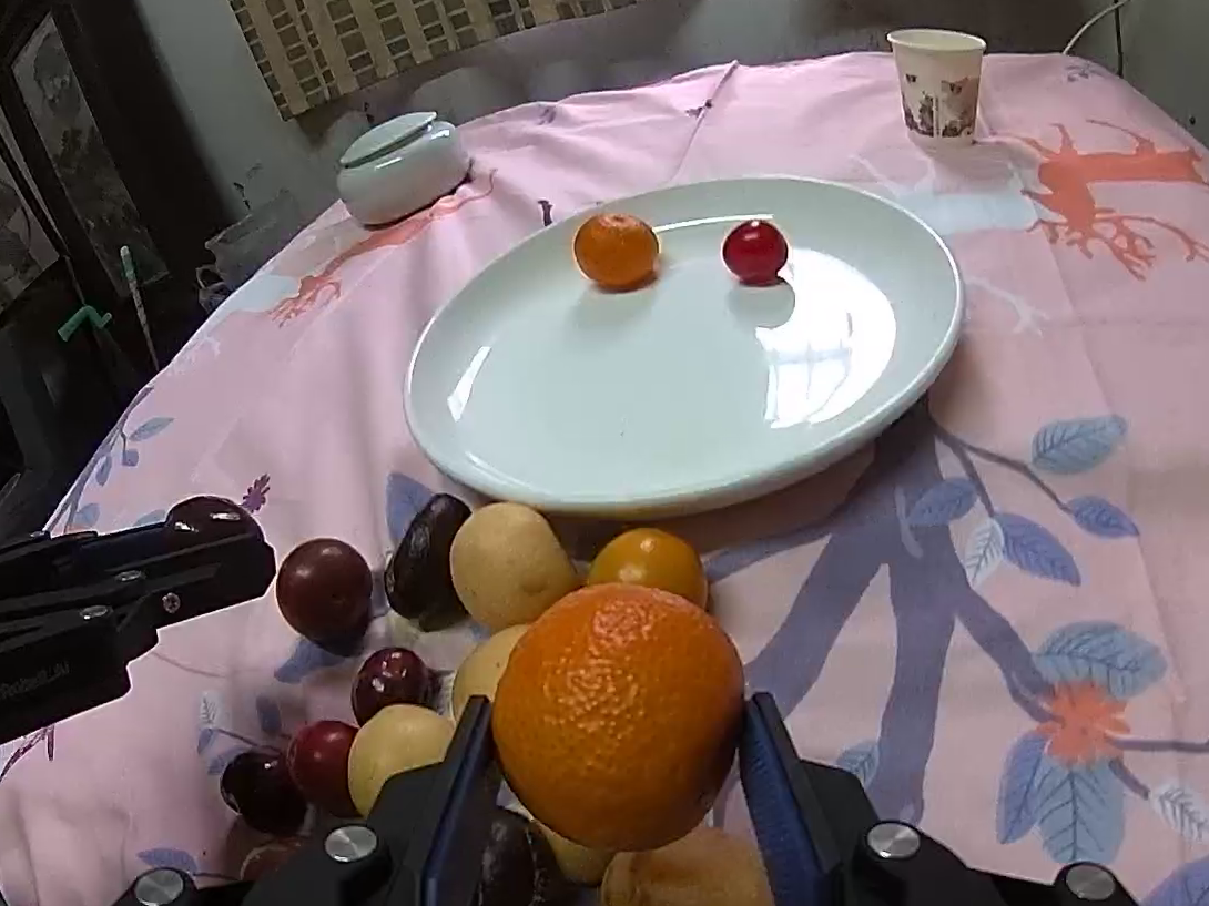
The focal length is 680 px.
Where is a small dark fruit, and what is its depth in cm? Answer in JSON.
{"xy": [389, 679], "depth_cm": 20.4}
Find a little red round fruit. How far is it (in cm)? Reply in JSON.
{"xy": [753, 248], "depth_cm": 30.6}
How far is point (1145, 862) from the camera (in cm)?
12.0
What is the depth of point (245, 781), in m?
0.197
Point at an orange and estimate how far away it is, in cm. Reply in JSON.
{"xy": [618, 704], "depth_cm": 10.1}
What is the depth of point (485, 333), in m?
0.344
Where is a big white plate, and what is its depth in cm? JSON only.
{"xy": [698, 388], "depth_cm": 28.3}
